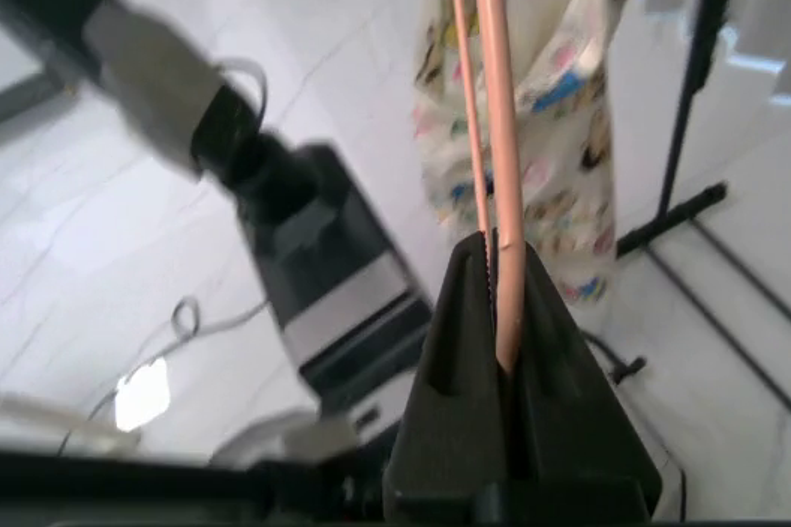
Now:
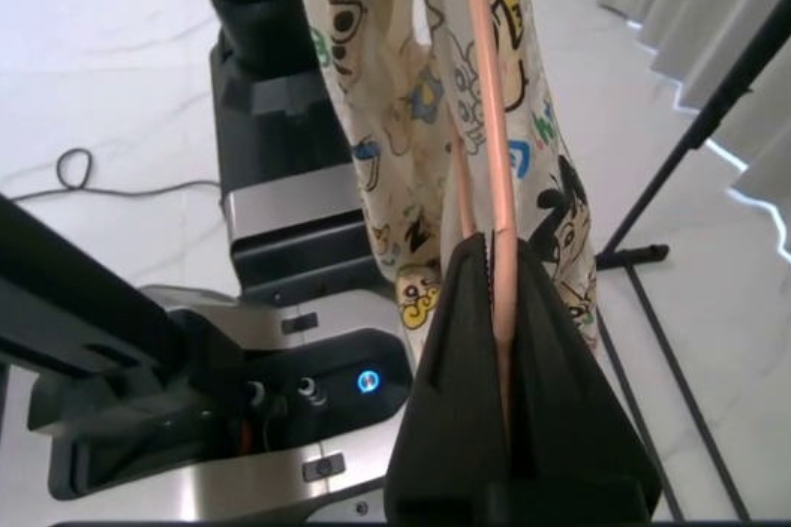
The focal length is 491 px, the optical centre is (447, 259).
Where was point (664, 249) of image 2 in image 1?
[720, 188]
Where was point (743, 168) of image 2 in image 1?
[777, 70]
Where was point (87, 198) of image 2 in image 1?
[201, 342]
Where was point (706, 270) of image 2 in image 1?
[776, 189]
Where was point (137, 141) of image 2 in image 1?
[222, 276]
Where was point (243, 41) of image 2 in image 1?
[252, 204]
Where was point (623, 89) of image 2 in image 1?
[625, 45]
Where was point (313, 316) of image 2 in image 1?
[376, 408]
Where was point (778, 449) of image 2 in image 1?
out of view
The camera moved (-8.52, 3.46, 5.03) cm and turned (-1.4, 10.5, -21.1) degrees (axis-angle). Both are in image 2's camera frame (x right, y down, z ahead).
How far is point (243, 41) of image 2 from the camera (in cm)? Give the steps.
In image 1: (252, 204)
Lens distortion: small
Corrected for the turn = (252, 204) rotated by (1.4, -10.5, 21.1) degrees = (179, 96)
Shift in x = 179 - 243 = -64 px
Pixels from centre = 179 - 447 = -268 px
Depth = (focal length * move right - pixels from centre * move ahead) / shift = (491 * (-8.52) - (-268) * 5.03) / (-64) = (-4183.32 - (-1348.04)) / (-64) = -2835.28 / (-64) = 44.3 cm
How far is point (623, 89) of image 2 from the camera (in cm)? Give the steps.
In image 1: (625, 45)
Lens distortion: small
Corrected for the turn = (625, 45) rotated by (1.4, -10.5, 21.1) degrees = (594, 103)
Shift in x = 594 - 623 = -29 px
Pixels from centre = 594 - 447 = 147 px
Depth = (focal length * move right - pixels from centre * move ahead) / shift = (491 * (-8.52) - 147 * 5.03) / (-29) = (-4183.32 - 739.41) / (-29) = -4922.73 / (-29) = 169.7 cm
